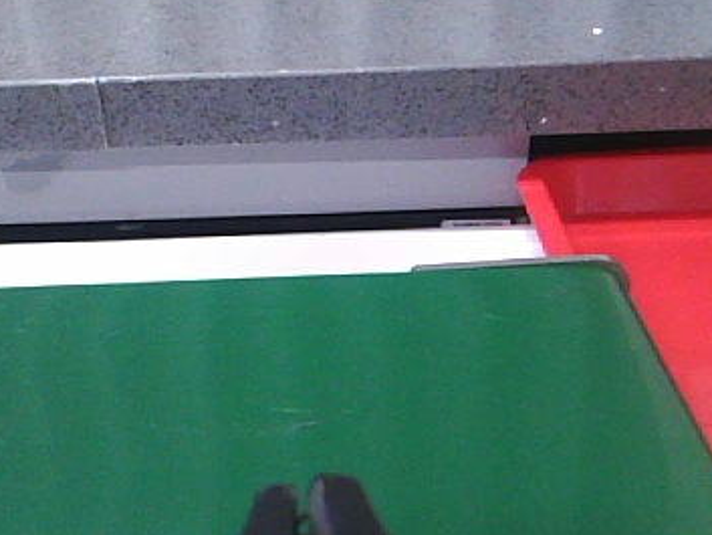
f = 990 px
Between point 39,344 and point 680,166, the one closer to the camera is point 39,344.
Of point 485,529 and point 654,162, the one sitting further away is point 654,162.
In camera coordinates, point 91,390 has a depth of 31.1 cm.
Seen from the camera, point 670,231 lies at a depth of 53.5 cm.
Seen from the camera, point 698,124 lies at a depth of 51.2 cm.
